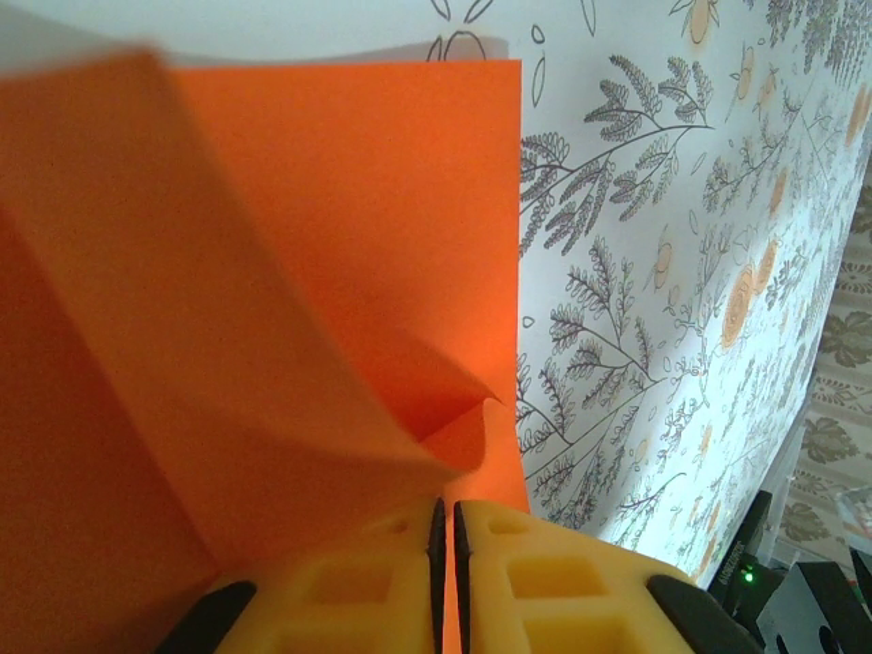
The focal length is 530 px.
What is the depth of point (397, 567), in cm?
6.6
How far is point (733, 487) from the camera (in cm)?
36.1
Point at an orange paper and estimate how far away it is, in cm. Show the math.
Location: (259, 364)
Opposite edges: (262, 70), (262, 556)
Size in the image = 556 - 70 = 486 px
True size ≈ 5.8 cm
Depth = focal length · true size / size in the image = 530 · 5.8 / 486 = 6.3 cm
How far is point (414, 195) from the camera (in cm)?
7.1
